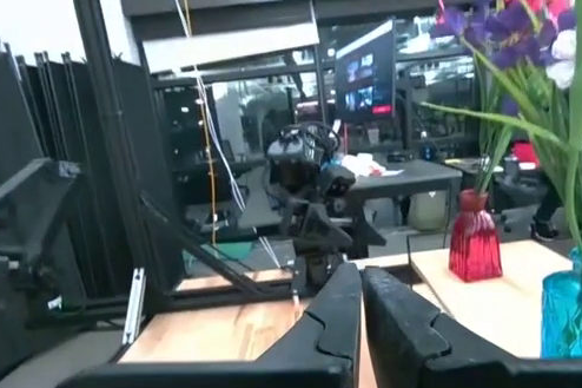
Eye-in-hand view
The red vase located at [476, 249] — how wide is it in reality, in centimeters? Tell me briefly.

The width across the red vase located at [476, 249] works out to 5.5 cm.

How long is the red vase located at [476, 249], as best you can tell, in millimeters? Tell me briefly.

The actual length of the red vase located at [476, 249] is close to 116 mm.

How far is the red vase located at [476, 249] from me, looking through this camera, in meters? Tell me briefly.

The distance between the lens and the red vase located at [476, 249] is 0.481 m.

